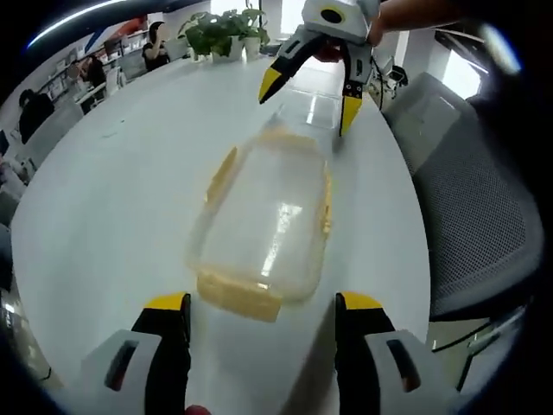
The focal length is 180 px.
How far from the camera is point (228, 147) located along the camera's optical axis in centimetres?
22.2

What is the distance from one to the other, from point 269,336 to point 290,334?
0.016 m

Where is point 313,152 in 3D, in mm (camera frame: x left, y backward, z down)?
(-50, -221, -72)

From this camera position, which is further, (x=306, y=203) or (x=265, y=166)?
(x=265, y=166)

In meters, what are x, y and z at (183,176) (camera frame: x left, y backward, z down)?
(0.104, -0.192, -0.038)

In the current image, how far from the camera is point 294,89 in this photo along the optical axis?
0.360m

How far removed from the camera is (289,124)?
259 mm

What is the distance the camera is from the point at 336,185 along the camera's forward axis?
192mm

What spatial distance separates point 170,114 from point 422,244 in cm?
45.8

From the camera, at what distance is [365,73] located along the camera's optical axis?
0.494 ft

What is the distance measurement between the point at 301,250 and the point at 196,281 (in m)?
0.091

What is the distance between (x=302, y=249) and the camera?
14.9 centimetres

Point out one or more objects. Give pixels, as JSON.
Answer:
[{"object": "white table", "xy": [113, 173]}, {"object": "grey mesh chair", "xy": [484, 207]}, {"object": "clear plastic lid", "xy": [263, 215]}, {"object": "clear tub", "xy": [321, 108]}]

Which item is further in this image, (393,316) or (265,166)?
(265,166)

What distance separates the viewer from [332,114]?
11.56 inches

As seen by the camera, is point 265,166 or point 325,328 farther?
point 265,166

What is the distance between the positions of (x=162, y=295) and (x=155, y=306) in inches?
2.16

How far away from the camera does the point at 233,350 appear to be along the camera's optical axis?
102 millimetres
